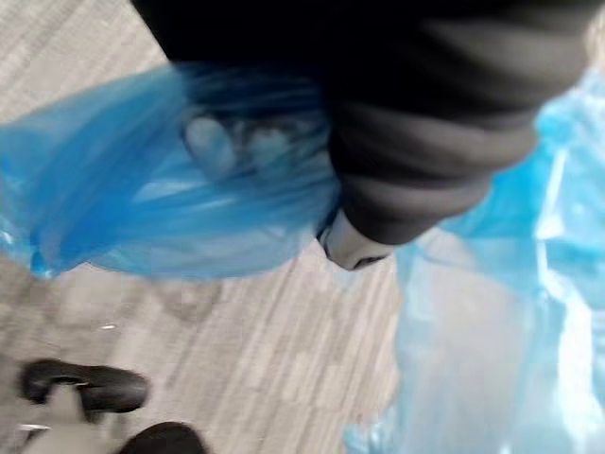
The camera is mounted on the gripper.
Query: In this picture, how far from the camera is the spot at (x=409, y=201)?
a) 6.4 centimeters
b) 10.9 centimeters
Result: a
Query: is the camera less than 100 centimeters away from the spot at (x=96, y=28)
a) Yes
b) No
Result: a
Query: Does the gap between the lens and the spot at (x=281, y=130) exceed 3 centimeters?
a) Yes
b) No
Result: a
Query: How much more remote from the camera is the spot at (x=275, y=321) than the spot at (x=257, y=81)?
a) 116.5 centimeters
b) 65.6 centimeters
Result: b
